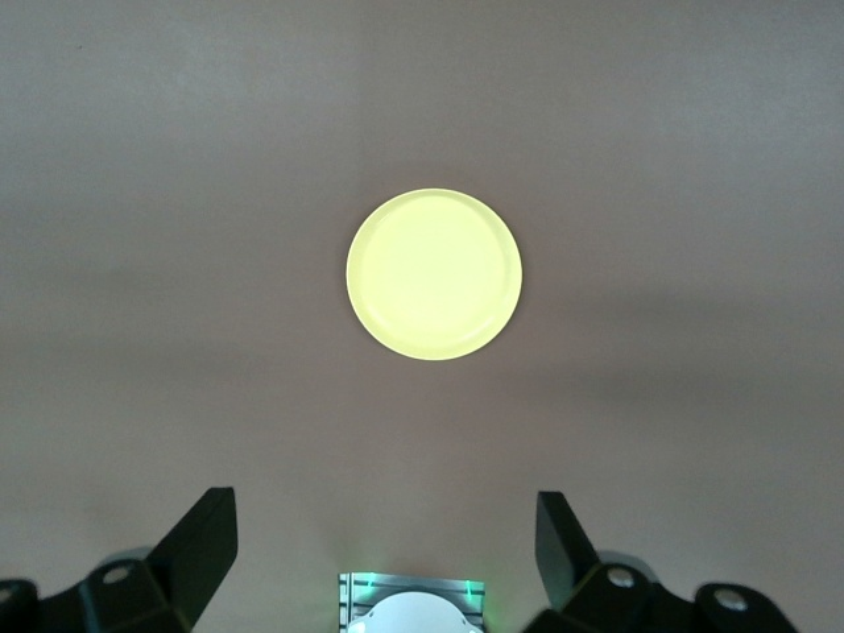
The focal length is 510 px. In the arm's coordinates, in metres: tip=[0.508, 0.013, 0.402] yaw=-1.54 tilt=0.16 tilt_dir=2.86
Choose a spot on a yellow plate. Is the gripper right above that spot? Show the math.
Yellow plate: at (435, 264)
Going straight down, the gripper lands at: (430, 273)
Offset right in the picture ≈ 0.006 m
Offset up in the picture ≈ 0.011 m
Picture right, in the arm's axes = (cos(yaw), sin(yaw)) = (cos(-1.54), sin(-1.54)) = (0.031, -1.000)
Picture up, in the arm's axes = (-sin(yaw), cos(yaw)) = (1.000, 0.031)
Move = offset right × picture right + offset up × picture up = 0.006 × (0.031, -1.000) + 0.011 × (1.000, 0.031) = (0.011, -0.006) m
New position = tip + move = (0.508, 0.013) + (0.011, -0.006) = (0.519, 0.007) m
Distance to move = √(0.011² + (-0.006)²) = 0.013 m
Lined up (within 0.02 m)? 0.013 < 0.02, so yes
